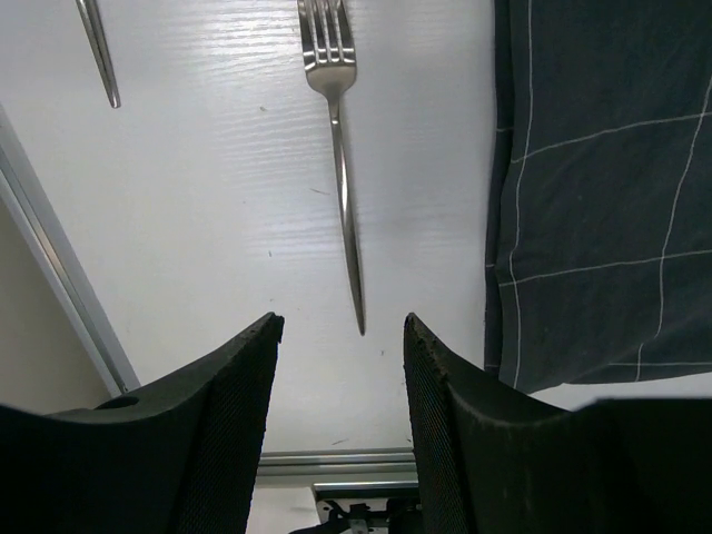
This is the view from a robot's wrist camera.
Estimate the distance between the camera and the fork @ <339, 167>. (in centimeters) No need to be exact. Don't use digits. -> Twenty-six centimetres.
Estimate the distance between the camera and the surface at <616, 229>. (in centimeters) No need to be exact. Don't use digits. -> Twenty-seven centimetres.
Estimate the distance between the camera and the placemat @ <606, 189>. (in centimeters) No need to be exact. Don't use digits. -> Twenty-five centimetres.
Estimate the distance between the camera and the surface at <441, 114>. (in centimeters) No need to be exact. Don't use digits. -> Twenty-four centimetres.
